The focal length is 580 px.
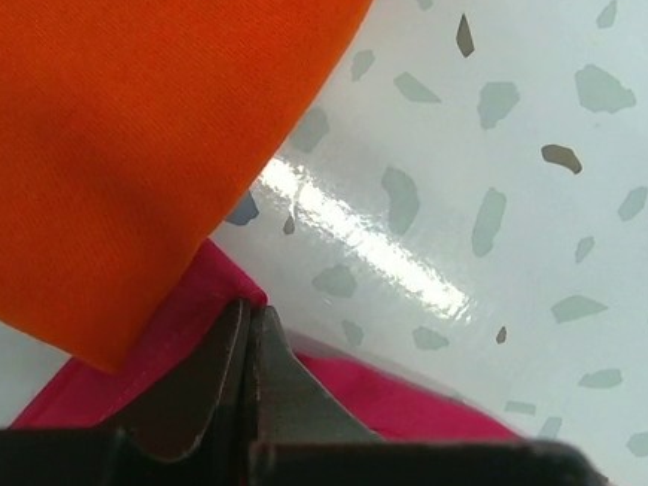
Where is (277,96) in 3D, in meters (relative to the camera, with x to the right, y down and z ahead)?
(-0.010, -0.030, 0.118)

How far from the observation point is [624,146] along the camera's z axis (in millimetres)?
172

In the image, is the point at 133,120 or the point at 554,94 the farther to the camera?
the point at 554,94

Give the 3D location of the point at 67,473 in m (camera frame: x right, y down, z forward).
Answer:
(-0.014, 0.013, 0.032)

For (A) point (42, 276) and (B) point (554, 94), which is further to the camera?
(B) point (554, 94)

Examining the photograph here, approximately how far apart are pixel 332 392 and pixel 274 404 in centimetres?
8.3

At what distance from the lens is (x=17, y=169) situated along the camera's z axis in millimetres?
108

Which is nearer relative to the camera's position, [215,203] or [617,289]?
[215,203]

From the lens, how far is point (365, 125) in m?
0.152

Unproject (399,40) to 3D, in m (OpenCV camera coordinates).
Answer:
(0.020, -0.052, 0.150)

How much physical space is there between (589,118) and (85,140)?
13.6 cm

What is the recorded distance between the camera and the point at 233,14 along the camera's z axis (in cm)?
11.0

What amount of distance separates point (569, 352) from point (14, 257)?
15.6 centimetres

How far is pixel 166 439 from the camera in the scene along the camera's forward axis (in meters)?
0.069

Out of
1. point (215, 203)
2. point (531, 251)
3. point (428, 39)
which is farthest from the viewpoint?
point (531, 251)

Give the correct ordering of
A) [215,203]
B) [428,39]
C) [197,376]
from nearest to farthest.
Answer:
[197,376], [215,203], [428,39]

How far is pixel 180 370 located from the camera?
0.098 m

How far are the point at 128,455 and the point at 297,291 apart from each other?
11.8cm

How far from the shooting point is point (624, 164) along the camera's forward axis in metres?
0.174

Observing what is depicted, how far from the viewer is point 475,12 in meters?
0.153

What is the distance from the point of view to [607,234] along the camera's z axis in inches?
6.96
